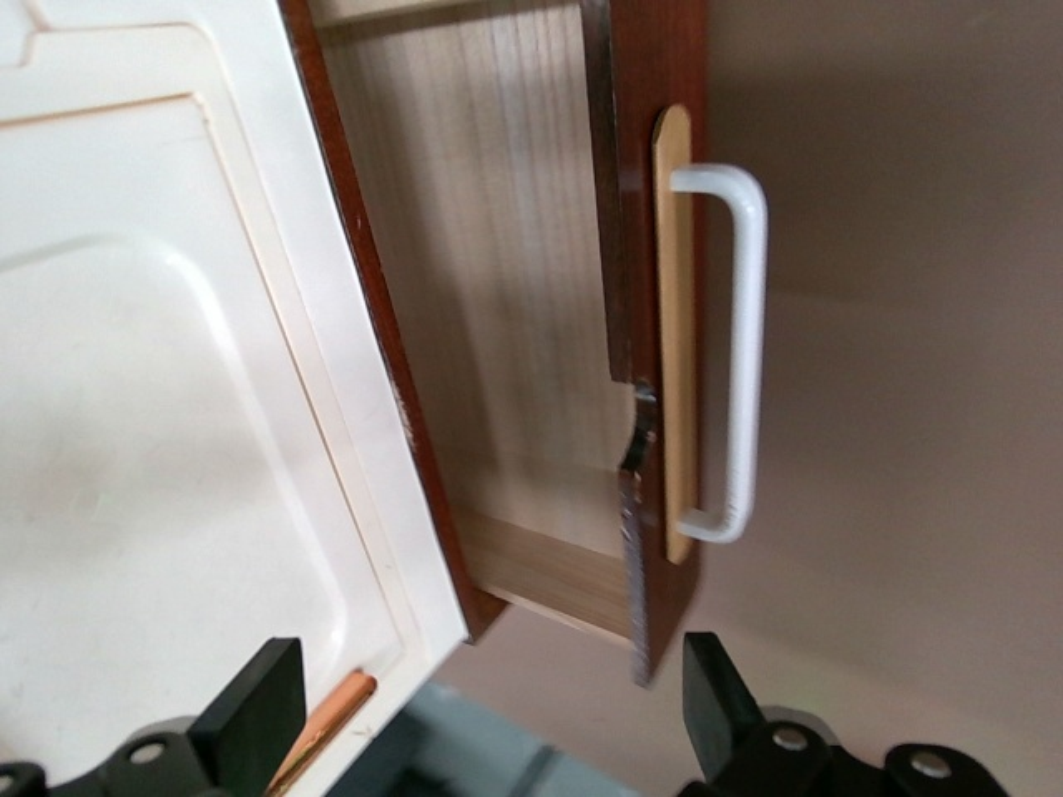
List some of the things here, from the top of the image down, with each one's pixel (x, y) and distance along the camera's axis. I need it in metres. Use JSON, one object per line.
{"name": "brown wooden drawer", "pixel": [490, 168], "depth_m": 0.301}
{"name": "white cabinet door", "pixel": [205, 454], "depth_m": 0.230}
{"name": "orange wooden stick", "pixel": [344, 701], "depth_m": 0.296}

